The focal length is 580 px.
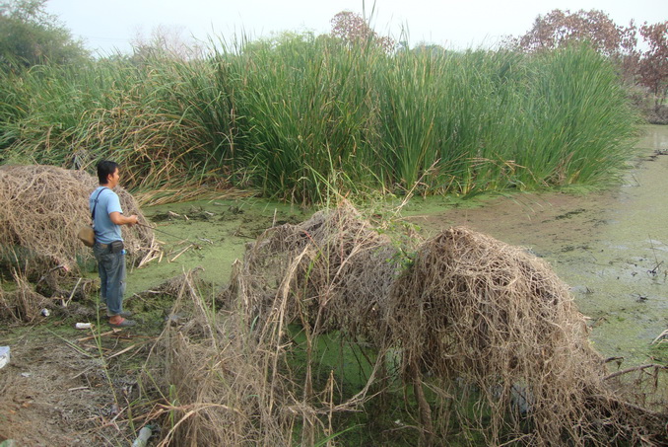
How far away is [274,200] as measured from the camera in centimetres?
659

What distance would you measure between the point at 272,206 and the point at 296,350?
3319mm

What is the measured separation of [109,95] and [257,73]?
1.96 m

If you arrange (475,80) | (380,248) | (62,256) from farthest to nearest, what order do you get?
1. (475,80)
2. (62,256)
3. (380,248)

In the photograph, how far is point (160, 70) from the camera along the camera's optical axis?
717 centimetres

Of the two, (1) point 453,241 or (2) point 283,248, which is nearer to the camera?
(1) point 453,241

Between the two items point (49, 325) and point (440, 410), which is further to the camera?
point (49, 325)

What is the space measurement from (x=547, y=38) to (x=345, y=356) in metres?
19.4

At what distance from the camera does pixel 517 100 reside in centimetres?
740

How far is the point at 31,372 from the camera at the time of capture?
9.89 feet

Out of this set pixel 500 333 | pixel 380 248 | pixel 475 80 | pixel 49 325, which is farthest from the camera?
pixel 475 80

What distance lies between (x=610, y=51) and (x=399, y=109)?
12.2 metres

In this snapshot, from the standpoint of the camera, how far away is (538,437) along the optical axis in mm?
2334

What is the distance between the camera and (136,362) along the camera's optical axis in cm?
319

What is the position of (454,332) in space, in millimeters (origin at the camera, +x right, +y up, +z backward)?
(489, -439, -2348)

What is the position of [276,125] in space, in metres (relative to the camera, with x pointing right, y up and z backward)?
(-0.59, 1.00, -5.97)

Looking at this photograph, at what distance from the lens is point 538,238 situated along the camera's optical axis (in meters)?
5.48

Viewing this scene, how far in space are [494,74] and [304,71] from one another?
3.92 m

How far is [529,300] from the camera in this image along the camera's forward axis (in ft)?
7.50

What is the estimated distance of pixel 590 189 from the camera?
7.54 metres

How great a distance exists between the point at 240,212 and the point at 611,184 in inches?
202

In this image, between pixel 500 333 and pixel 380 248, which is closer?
pixel 500 333

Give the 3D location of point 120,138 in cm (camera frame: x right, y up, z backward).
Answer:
(-254, 101, -690)
